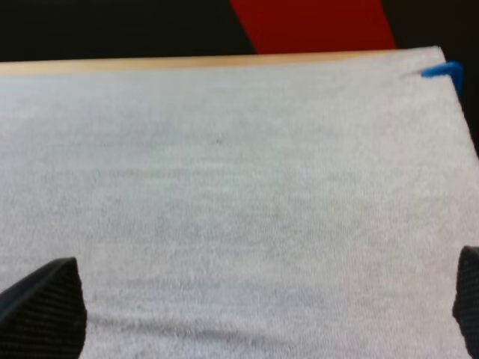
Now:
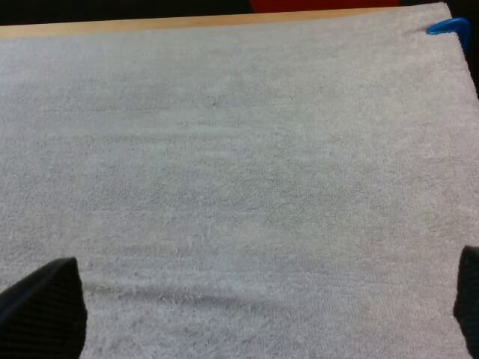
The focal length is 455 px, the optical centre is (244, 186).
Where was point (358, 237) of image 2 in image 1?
[357, 273]
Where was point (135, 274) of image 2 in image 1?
[138, 307]
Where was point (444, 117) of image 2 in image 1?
[438, 157]
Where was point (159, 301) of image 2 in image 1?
[161, 334]
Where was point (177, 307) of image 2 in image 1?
[178, 341]
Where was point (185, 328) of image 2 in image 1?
out of view
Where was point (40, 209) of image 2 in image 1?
[46, 241]
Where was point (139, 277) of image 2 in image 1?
[142, 310]
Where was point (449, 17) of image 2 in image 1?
[443, 61]
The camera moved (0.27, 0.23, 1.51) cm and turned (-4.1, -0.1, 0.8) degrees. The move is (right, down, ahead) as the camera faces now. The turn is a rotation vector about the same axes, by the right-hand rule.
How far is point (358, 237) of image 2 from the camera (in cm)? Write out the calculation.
Match in image 1: (357, 273)
Lens distortion: small
Without the rotation = (357, 273) rotated by (4.1, 0.1, -0.8) degrees = (358, 238)
Parallax in y = 238 − 237 = 1 px, too small to triangulate
Depth by eye ≈ 39.3 cm
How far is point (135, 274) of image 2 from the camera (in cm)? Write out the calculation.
Match in image 1: (138, 307)
Lens distortion: small
Without the rotation = (138, 307) rotated by (4.1, 0.1, -0.8) degrees = (142, 274)
Parallax in x = 142 − 135 = 7 px, too small to triangulate
Depth by eye ≈ 39.4 cm
